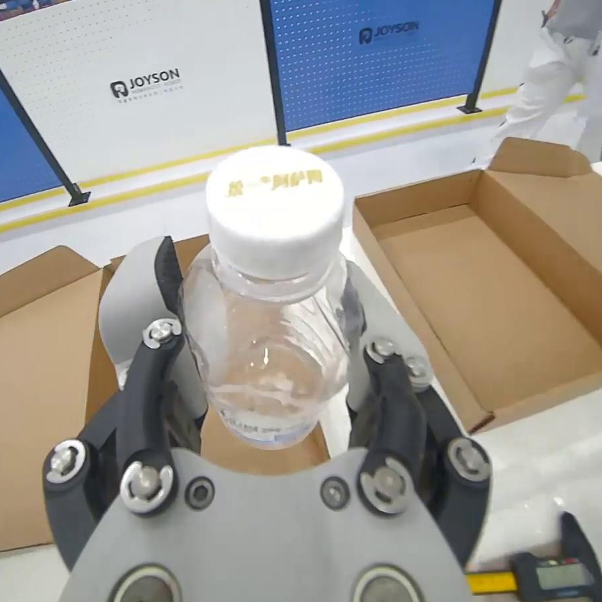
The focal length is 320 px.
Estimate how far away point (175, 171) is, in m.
2.274
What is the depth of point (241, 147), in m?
2.291
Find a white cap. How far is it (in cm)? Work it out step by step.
Position in the image: (273, 201)
Edge pixels: (207, 213), (342, 213)
Apparent span = 342 - 207 = 135 px
Actual span ≈ 3.4 cm
Distance = focal length × actual span / apparent span = 320 × 3.4 / 135 = 8.1 cm
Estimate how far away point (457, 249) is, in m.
0.466
